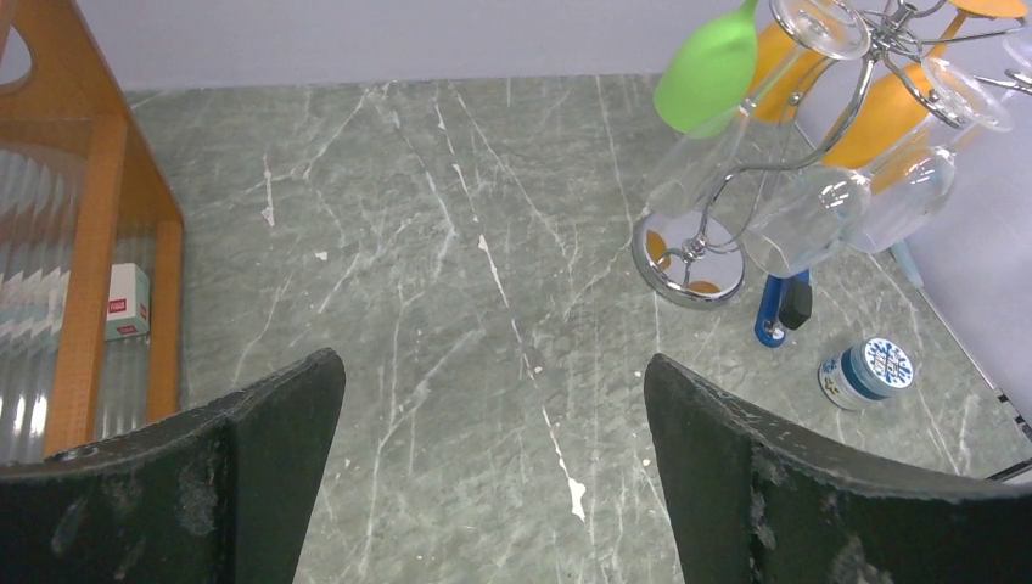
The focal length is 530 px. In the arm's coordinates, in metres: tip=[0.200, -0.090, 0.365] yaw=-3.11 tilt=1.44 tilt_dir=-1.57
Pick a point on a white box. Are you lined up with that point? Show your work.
White box: pixel (130, 285)
Where the gripper would land if lowered vertically: (412, 530)
Gap right in the image ≈ -0.262 m
Gap up in the image ≈ 0.176 m
Image right, in the arm's axes = (cos(yaw), sin(yaw)) = (cos(-3.11), sin(-3.11)) = (-1.000, -0.032)
Image up, in the arm's axes = (-sin(yaw), cos(yaw)) = (0.032, -1.000)
Move = gap right * image right + gap up * image up = -0.262 * (-1.000, -0.032) + 0.176 * (0.032, -1.000) = (0.268, -0.168) m
Goal = tip + move = (0.200, -0.090) + (0.268, -0.168) = (0.468, -0.258) m
Distance to move = sqrt(0.268^2 + (-0.168)^2) = 0.316 m
Lined up (within 0.02 m)? 0.316 >= 0.02, so no
